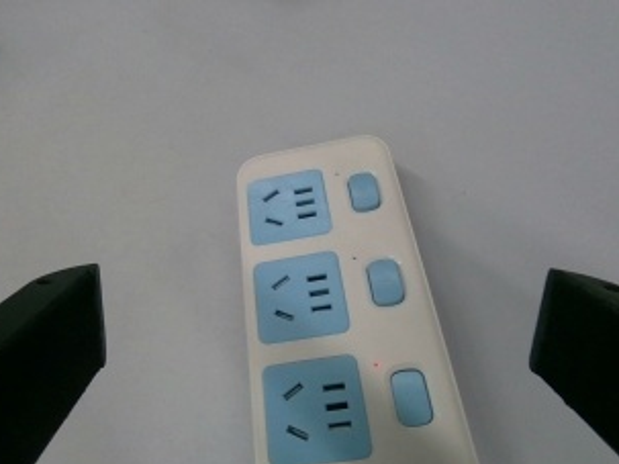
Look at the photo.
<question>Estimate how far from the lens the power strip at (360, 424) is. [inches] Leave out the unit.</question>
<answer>5.7</answer>
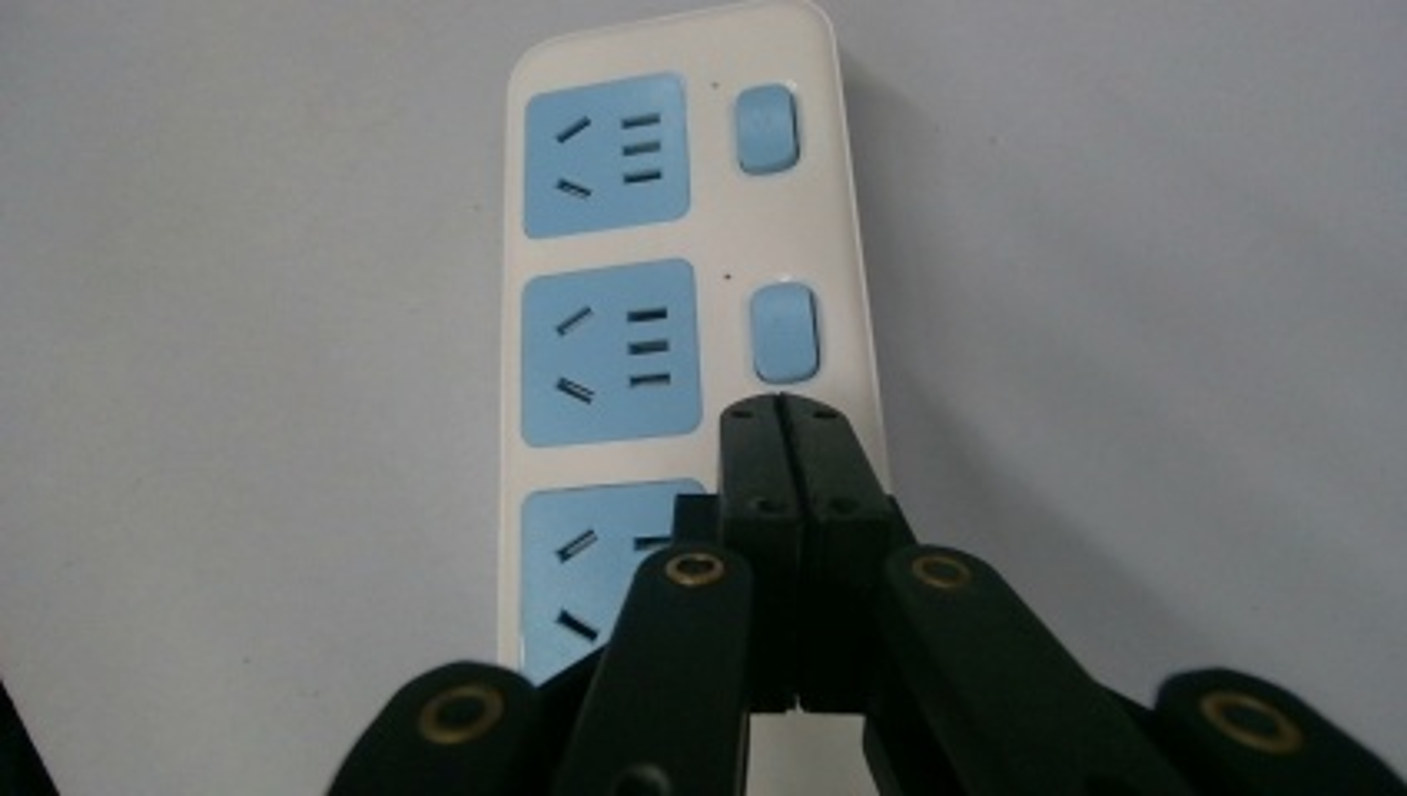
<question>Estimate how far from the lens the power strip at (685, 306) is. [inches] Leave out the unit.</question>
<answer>5.3</answer>
